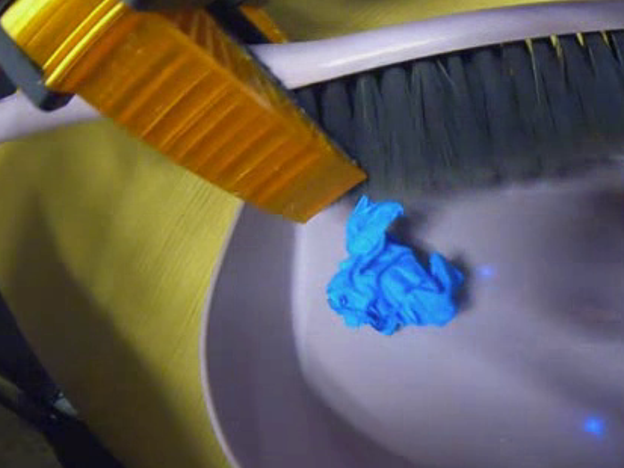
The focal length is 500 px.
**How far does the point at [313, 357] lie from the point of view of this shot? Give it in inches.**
Looks like 6.6in.

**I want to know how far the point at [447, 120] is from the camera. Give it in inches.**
The point at [447, 120] sits about 5.3in away.

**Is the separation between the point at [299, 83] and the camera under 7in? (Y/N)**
Y

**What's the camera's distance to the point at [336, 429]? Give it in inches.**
It's about 5.9in away.

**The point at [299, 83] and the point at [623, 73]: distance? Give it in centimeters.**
My estimate is 9.3cm.

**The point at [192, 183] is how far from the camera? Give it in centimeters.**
It's about 25.4cm away.

